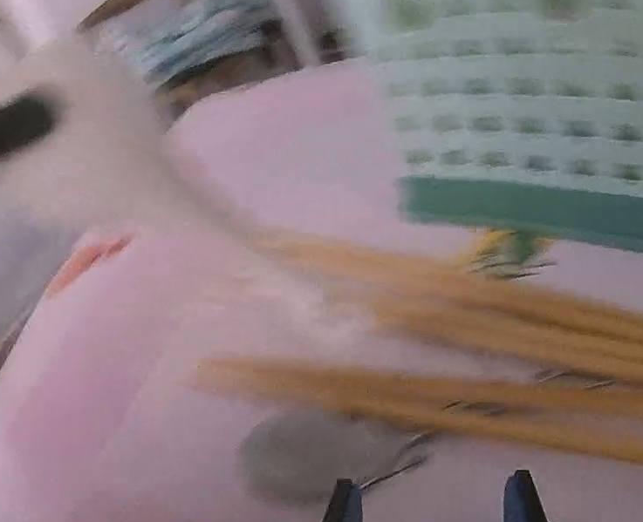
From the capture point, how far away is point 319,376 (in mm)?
198

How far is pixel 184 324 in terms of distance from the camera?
266 mm

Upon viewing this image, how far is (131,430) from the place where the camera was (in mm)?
221

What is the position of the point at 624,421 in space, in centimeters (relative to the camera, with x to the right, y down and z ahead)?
(8.9, 4.6, 13.6)

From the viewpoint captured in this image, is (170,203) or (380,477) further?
(170,203)

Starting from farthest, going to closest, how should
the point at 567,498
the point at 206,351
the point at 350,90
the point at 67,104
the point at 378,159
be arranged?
the point at 350,90 > the point at 378,159 > the point at 206,351 > the point at 67,104 > the point at 567,498

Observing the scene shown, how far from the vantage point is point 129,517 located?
0.597 ft

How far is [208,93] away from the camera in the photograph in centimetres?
132.9

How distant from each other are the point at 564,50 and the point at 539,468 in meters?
0.147

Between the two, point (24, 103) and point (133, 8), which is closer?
point (24, 103)

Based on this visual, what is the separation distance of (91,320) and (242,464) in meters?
0.183

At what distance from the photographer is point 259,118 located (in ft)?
1.562

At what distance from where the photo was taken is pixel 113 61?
0.190 meters

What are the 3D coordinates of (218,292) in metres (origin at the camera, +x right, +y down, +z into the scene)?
(-0.054, 0.015, 0.276)

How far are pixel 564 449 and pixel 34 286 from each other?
1.908 m

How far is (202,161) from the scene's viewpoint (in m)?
0.446

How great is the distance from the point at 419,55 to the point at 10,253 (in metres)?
1.795

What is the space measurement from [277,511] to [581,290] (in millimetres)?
135

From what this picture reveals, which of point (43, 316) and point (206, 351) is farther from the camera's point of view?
point (43, 316)

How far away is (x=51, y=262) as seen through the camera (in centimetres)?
173.7

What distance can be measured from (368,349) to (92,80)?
15.0 cm

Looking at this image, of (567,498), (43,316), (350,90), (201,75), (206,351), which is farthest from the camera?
(201,75)

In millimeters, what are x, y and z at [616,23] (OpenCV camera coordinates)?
(95, -88, 153)
